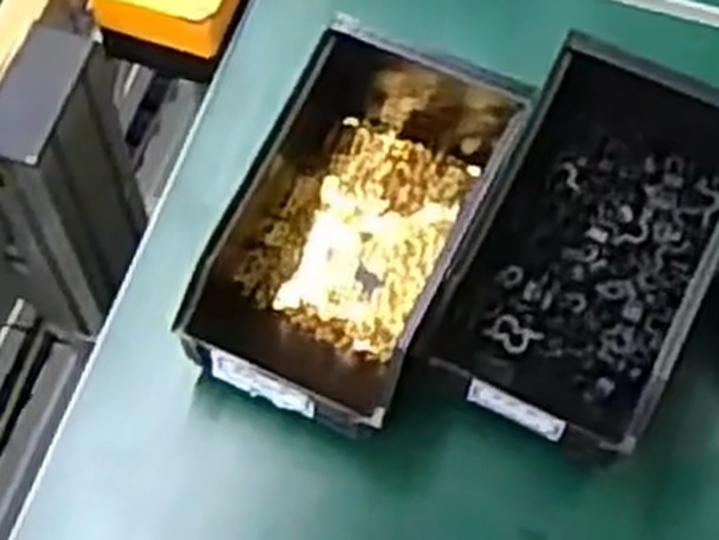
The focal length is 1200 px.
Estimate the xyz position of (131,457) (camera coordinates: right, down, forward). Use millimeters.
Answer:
(-105, 87, 552)

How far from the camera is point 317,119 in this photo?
0.612 m

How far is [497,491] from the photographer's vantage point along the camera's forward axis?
545mm

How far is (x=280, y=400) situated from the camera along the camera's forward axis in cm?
53.4

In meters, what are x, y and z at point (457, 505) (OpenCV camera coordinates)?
(0.044, 0.105, 0.544)

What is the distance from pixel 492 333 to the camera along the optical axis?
1.837ft

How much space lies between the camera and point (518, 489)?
54.6 cm

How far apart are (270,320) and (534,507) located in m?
0.149

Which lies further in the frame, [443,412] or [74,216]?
[74,216]

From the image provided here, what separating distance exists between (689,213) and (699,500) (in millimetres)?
134

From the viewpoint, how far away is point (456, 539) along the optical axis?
0.541 m

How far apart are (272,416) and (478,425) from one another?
94 mm

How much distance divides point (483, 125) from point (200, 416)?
19.8cm

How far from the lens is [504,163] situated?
1.761 feet

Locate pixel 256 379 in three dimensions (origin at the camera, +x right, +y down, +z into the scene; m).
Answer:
(-0.046, 0.049, 0.533)

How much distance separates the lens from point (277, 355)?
576mm

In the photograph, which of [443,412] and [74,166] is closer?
[443,412]

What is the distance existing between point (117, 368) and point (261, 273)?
0.272ft

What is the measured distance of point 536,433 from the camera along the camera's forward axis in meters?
0.541

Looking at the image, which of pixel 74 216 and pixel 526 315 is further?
pixel 74 216

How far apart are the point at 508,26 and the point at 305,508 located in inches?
11.67
